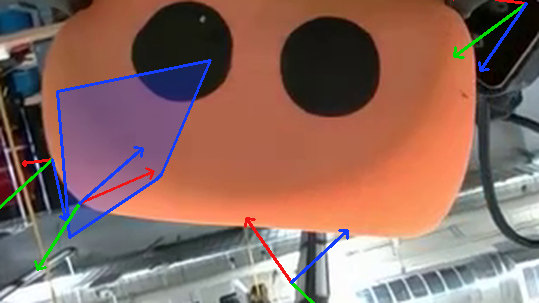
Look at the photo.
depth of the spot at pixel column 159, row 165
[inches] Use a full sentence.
The spot at pixel column 159, row 165 is at a depth of 3.9 inches.
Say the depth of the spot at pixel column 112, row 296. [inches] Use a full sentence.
The estimated depth of the spot at pixel column 112, row 296 from the camera is 191.5 inches.
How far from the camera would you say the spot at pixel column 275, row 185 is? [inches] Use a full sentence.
The distance between the lens and the spot at pixel column 275, row 185 is 3.9 inches.
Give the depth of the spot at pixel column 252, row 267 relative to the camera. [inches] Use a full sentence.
Relative to the camera, the spot at pixel column 252, row 267 sits at a depth of 183.3 inches.
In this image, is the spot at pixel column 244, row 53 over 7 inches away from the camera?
no
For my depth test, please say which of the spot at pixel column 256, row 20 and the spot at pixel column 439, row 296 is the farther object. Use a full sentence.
In terms of distance to the camera, between the spot at pixel column 256, row 20 and the spot at pixel column 439, row 296 the larger belongs to the spot at pixel column 439, row 296.
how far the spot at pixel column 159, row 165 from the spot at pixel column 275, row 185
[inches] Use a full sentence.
The spot at pixel column 159, row 165 and the spot at pixel column 275, row 185 are 0.8 inches apart.
